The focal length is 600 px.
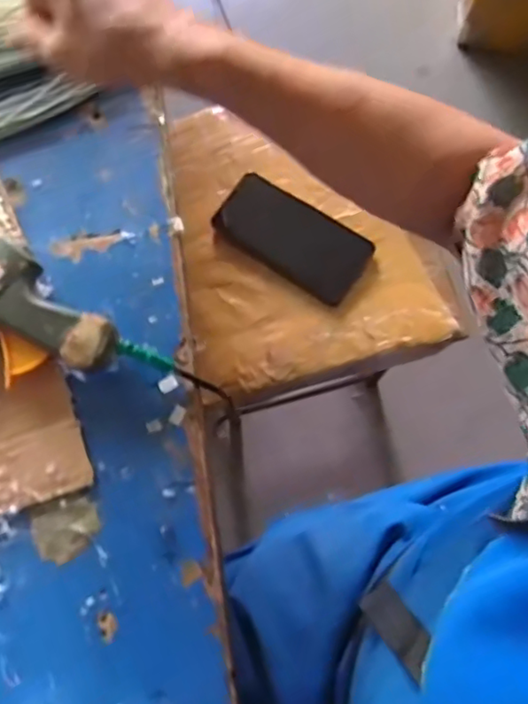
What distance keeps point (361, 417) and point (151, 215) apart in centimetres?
74.0

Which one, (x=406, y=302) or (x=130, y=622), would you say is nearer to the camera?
(x=130, y=622)

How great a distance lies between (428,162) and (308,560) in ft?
1.027

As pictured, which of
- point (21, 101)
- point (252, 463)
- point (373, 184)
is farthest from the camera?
point (252, 463)

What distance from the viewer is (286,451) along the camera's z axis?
1093 millimetres

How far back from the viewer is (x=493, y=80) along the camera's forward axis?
124.1 centimetres

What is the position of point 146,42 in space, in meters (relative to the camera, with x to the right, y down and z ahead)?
(-0.063, -0.167, 0.308)

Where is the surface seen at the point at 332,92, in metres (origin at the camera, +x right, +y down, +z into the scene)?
(0.037, -0.141, 0.318)

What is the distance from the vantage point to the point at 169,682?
0.364 m

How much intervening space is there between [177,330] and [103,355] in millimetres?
58

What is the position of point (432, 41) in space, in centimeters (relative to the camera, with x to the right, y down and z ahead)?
(37.5, -69.4, 130.9)

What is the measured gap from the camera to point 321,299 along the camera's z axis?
2.097 ft

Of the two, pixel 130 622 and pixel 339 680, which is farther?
pixel 339 680

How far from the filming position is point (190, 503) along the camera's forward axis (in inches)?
15.27

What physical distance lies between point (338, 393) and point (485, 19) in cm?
79.2

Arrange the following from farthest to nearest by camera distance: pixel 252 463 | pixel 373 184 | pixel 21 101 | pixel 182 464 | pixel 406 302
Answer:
pixel 252 463 > pixel 406 302 > pixel 21 101 > pixel 182 464 > pixel 373 184

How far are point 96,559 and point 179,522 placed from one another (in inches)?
2.21

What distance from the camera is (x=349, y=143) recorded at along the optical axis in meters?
0.339

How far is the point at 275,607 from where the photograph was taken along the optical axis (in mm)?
473

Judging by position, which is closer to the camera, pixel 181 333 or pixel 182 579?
pixel 182 579

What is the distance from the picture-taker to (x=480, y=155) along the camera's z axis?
321mm

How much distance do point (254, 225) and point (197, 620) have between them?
41.6 cm

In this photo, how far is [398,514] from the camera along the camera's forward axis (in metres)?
0.462
